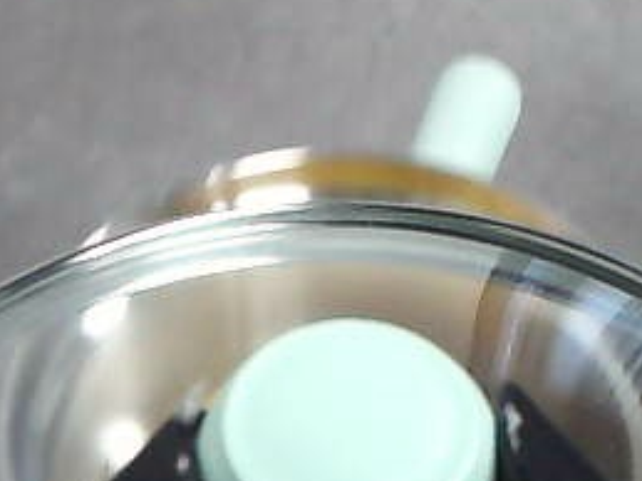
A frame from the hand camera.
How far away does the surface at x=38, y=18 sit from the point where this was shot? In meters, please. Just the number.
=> 0.622
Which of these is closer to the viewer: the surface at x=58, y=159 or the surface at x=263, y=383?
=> surface at x=263, y=383
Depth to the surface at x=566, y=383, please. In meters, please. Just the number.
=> 0.184
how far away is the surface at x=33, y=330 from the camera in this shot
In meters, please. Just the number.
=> 0.176
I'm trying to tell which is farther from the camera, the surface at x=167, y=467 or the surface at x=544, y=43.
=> surface at x=544, y=43
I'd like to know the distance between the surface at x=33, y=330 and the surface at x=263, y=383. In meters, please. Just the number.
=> 0.072
